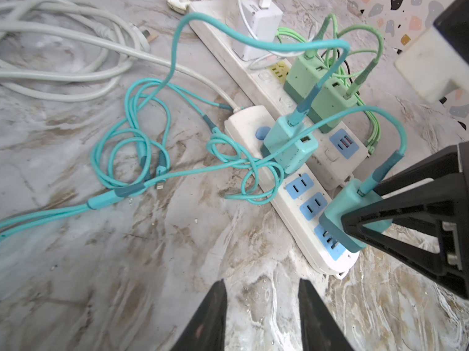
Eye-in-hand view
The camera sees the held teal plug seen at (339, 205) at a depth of 16.7 centimetres.
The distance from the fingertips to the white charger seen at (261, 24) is 25.0 centimetres.
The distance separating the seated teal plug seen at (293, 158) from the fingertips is 11.3 centimetres.
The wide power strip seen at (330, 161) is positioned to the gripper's right.
